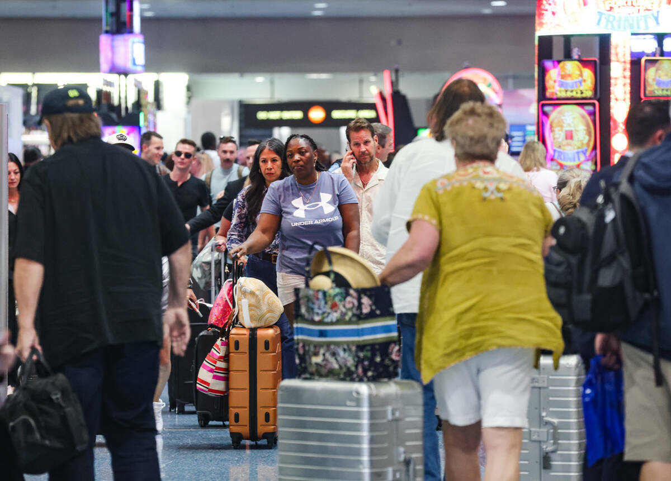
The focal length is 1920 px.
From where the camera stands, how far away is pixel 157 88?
4391 cm

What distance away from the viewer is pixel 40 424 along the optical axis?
6.13 metres

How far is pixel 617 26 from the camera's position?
77.3 feet

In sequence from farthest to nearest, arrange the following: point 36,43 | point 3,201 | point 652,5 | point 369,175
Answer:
point 36,43 > point 652,5 > point 369,175 > point 3,201

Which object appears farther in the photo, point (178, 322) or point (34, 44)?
point (34, 44)

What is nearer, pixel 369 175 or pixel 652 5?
pixel 369 175

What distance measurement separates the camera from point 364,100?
4881 cm

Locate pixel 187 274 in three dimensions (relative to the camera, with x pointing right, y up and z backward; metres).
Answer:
(-0.54, -0.13, -7.09)

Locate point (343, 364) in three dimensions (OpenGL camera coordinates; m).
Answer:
(0.03, -0.43, -6.71)

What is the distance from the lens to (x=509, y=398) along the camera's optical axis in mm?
6410

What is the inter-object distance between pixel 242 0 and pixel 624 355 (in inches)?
1361

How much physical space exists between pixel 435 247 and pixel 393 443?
732 millimetres

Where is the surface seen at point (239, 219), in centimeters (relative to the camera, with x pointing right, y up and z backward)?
(-63, 14, -1263)

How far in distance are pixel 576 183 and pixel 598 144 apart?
14.0m

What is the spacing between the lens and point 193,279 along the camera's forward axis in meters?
15.7

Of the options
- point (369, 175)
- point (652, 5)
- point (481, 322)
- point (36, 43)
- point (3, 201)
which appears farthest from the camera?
point (36, 43)

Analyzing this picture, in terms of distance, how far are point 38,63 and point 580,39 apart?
12.7 metres

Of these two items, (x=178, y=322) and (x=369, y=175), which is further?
(x=369, y=175)

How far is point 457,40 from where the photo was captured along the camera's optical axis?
45125 mm

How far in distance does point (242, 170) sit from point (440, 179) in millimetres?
12685

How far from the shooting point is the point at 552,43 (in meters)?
24.3

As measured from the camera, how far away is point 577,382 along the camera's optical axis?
830 cm

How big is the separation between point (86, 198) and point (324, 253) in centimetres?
93
